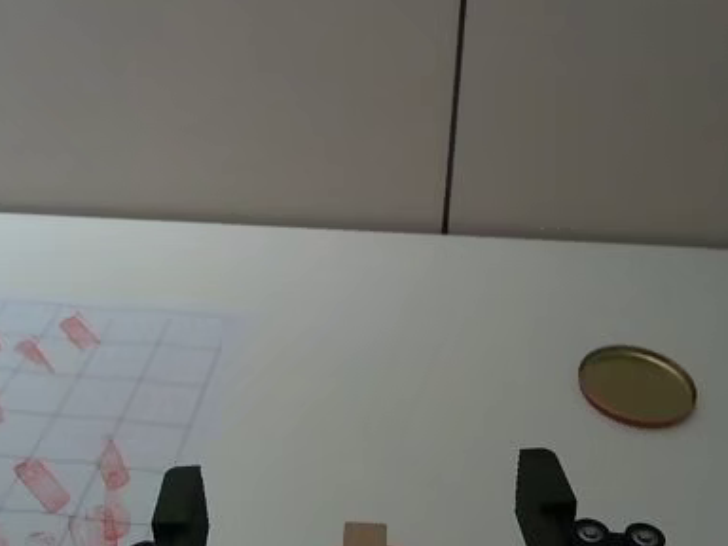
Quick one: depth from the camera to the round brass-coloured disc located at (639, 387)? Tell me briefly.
About 43.8cm.
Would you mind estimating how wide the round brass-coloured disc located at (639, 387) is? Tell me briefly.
I'd say 6.5cm.
